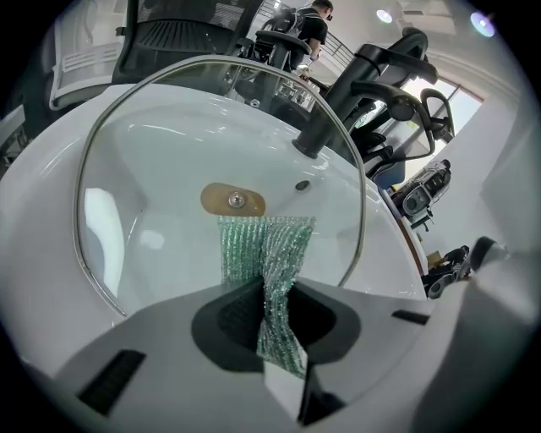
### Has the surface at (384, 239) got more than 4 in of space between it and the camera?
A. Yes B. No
A. Yes

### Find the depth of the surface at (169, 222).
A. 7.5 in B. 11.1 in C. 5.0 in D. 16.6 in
C. 5.0 in

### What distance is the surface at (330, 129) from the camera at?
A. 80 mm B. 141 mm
B. 141 mm

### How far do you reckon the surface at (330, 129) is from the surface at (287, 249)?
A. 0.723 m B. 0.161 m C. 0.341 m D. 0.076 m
B. 0.161 m

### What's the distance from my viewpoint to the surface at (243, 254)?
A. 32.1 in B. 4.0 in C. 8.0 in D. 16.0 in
B. 4.0 in

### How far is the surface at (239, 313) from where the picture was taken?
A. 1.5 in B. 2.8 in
B. 2.8 in

